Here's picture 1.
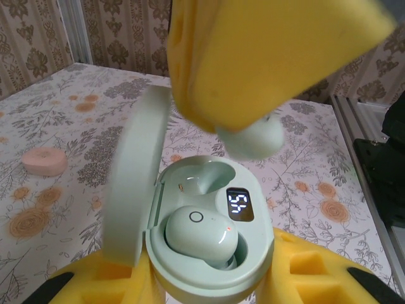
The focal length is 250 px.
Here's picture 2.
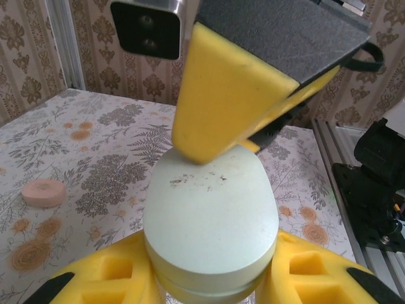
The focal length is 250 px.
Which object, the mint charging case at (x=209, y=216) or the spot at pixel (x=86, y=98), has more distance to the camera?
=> The spot at pixel (x=86, y=98).
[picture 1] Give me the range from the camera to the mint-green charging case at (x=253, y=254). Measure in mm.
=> 68 mm.
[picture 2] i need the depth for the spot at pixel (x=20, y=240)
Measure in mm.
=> 326 mm.
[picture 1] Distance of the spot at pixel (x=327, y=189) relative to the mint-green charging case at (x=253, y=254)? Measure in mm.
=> 357 mm.
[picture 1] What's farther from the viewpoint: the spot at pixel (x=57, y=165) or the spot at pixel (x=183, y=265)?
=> The spot at pixel (x=57, y=165).
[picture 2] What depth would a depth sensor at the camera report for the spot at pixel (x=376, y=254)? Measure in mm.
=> 361 mm.
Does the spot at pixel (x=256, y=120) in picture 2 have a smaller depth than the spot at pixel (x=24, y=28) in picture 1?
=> Yes.
